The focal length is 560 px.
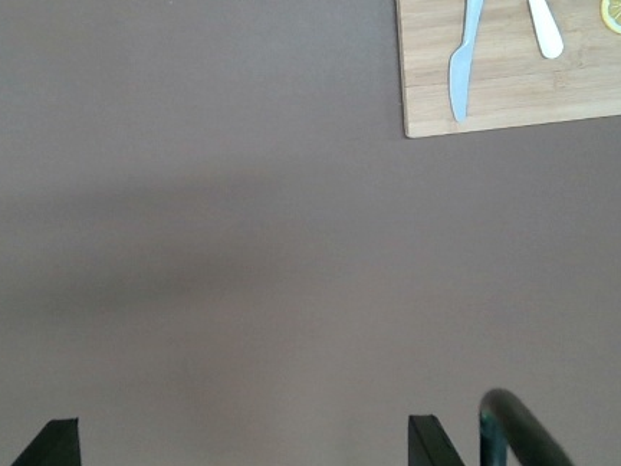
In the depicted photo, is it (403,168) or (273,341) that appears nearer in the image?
(403,168)

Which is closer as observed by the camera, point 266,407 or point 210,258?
point 210,258

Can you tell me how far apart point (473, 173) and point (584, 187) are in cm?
13.1

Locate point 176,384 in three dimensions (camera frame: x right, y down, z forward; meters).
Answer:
(-0.167, 0.188, 0.685)

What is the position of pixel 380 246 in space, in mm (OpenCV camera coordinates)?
(80, 16, 656)

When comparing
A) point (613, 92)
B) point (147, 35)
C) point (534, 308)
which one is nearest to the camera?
point (147, 35)

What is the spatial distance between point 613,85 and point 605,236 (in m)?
0.174

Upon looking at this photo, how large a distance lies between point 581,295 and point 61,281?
62.3cm

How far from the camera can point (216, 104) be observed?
1.982 feet

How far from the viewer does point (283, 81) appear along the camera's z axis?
60.3 cm

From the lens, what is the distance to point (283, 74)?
601 millimetres

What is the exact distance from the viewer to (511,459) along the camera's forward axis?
463mm

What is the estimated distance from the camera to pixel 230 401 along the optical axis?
695 millimetres

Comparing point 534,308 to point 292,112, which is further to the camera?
point 534,308

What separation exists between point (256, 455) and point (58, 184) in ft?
1.364

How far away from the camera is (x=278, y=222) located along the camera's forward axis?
2.104 ft

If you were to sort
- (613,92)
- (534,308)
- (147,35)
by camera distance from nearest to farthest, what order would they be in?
1. (147,35)
2. (613,92)
3. (534,308)

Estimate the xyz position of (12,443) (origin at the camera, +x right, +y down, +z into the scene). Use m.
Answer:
(-0.381, 0.269, 0.691)

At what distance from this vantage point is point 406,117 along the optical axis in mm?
609

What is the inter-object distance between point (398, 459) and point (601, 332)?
0.298m

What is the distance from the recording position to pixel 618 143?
0.643 meters

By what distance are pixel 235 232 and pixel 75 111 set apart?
0.727 feet

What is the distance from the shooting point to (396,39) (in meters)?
0.599
